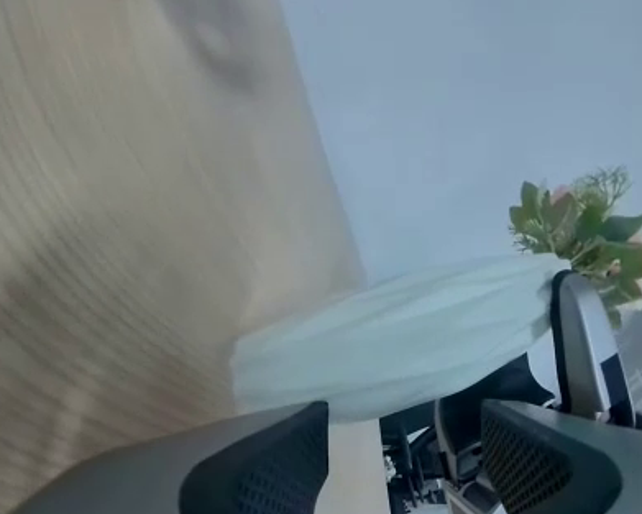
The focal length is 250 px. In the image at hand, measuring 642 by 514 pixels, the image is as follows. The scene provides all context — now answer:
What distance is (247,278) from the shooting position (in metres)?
0.199

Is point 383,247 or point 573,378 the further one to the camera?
point 383,247

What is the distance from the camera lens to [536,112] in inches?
17.08

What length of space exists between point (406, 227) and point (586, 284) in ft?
2.071

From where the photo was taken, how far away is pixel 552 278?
9.0 centimetres

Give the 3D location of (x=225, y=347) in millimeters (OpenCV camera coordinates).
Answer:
(-62, 55, 155)

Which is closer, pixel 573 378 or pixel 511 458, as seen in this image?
pixel 511 458

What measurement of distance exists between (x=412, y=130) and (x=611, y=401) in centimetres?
60.7

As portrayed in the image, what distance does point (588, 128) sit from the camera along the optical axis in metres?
0.406

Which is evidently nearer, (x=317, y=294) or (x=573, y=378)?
(x=573, y=378)

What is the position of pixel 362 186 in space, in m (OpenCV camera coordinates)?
(0.099, -0.182, 0.626)

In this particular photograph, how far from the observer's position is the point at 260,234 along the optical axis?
0.234m

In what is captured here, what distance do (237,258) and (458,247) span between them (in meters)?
0.718

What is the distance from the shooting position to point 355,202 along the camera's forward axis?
0.655 metres

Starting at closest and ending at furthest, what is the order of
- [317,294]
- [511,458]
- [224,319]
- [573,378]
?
[511,458] → [573,378] → [224,319] → [317,294]

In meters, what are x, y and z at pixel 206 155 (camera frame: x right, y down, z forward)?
(-0.085, -0.073, 0.180)

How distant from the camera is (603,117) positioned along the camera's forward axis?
371mm

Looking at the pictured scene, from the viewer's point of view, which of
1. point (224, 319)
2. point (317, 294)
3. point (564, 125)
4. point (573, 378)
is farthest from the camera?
point (564, 125)

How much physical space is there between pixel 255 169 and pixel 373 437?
0.466 m

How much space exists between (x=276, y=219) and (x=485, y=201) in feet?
2.023

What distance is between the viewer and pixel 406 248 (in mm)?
732

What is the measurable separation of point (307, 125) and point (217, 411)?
47.0cm

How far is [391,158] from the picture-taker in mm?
574
